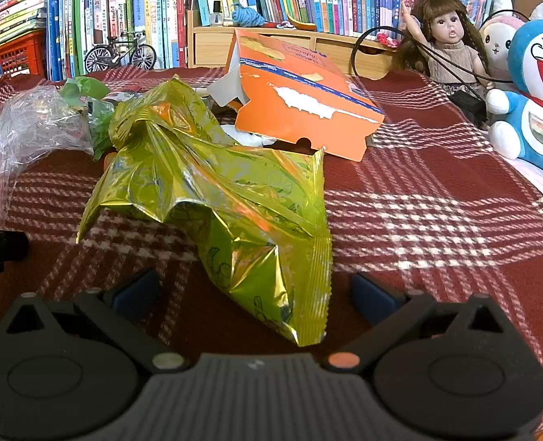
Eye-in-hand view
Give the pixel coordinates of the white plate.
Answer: I'd need a view that shows the white plate, and this one doesn't.
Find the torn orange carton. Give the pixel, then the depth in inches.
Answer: <301, 105>, 8.9 inches
